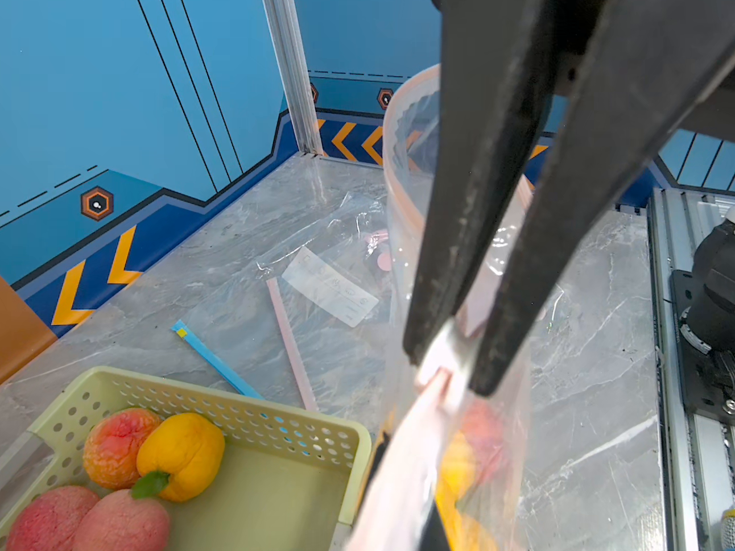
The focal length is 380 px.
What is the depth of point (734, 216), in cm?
34.6
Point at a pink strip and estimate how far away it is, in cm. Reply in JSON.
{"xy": [273, 283], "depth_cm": 55.4}
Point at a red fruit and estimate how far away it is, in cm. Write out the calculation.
Pixel: (42, 531)
Endpoints: (15, 521), (71, 542)
Size in pixels = √((71 − 15)² + (542 − 521)²) = 60 px
True size ≈ 4.5 cm
Distance from the camera = focal length × true size / size in pixels = 380 × 4.5 / 60 = 28.5 cm
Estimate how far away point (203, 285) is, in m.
0.572
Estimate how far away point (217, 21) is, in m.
0.672
